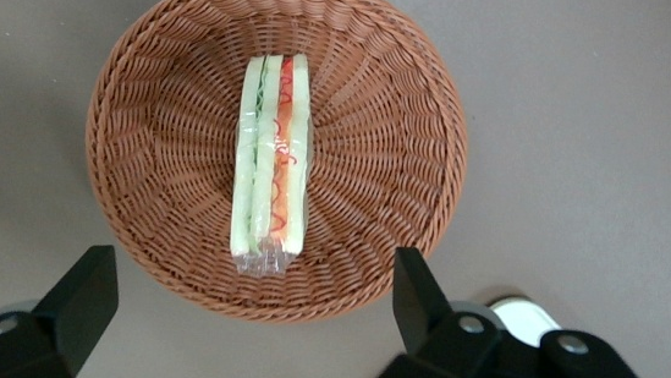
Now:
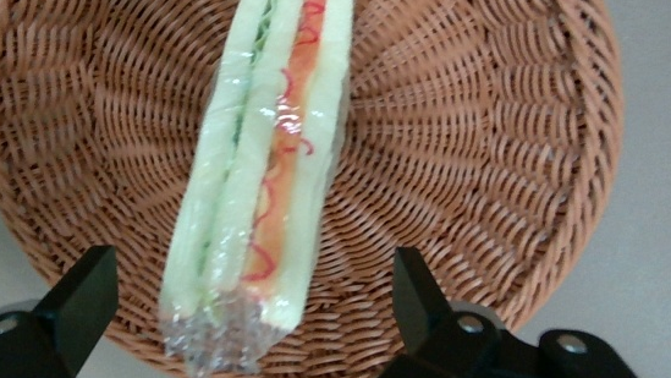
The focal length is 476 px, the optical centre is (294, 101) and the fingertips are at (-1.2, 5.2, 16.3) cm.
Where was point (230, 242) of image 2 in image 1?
[261, 213]
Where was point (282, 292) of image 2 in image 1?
[291, 234]
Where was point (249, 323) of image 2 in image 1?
[277, 252]
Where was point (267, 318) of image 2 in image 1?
[285, 248]
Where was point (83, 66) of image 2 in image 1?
[146, 129]
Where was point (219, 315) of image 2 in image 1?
[262, 249]
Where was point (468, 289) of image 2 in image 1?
[403, 232]
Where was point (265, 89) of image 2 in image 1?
[267, 132]
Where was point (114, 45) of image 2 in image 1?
[165, 113]
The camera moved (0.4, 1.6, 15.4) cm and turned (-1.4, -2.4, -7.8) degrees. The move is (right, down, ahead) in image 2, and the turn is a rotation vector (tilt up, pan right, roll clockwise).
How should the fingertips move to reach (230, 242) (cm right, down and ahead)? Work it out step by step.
In image 1: (261, 213)
Lens distortion: small
Corrected for the turn = (261, 213) rotated by (1.4, 2.4, 7.8) degrees = (267, 196)
Disparity in y = 196 - 242 = -46 px
Pixels from centre = 196 - 101 = 95 px
Depth = (focal length · move down - pixels from centre · move ahead) / disparity = (476 · 1.6 - 95 · 15.4) / (-46) = (761.6 - 1463) / (-46) = -701.4 / (-46) = 15.2 cm
Right of the camera = (x - centre x) · depth / focal length = (230 - 294) · 15.2 / 476 = -2.0 cm
Down from the camera = (y - centre y) · depth / focal length = (242 - 101) · 15.2 / 476 = 4.5 cm
From the fingertips = (right, down, depth) - fingertips = (-2.0, 4.5, 15.2) - (-1.2, 5.2, 16.3) = (-0.8, -0.7, -1.1) cm
Between the fingers? yes
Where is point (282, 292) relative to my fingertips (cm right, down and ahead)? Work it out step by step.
In image 1: (291, 234)
Lens distortion: small
Corrected for the turn = (291, 234) rotated by (1.4, 2.4, 7.8) degrees = (294, 221)
Disparity in y = 221 - 292 = -71 px
Pixels from centre = 221 - 101 = 120 px
Depth = (focal length · move down - pixels from centre · move ahead) / disparity = (476 · 1.6 - 120 · 15.4) / (-71) = (761.6 - 1848) / (-71) = -1086.4 / (-71) = 15.3 cm
Right of the camera = (x - centre x) · depth / focal length = (282 - 294) · 15.3 / 476 = -0.4 cm
Down from the camera = (y - centre y) · depth / focal length = (292 - 101) · 15.3 / 476 = 6.1 cm
From the fingertips = (right, down, depth) - fingertips = (-0.4, 6.1, 15.3) - (-1.2, 5.2, 16.3) = (0.8, 0.9, -1.0) cm
Between the fingers? yes
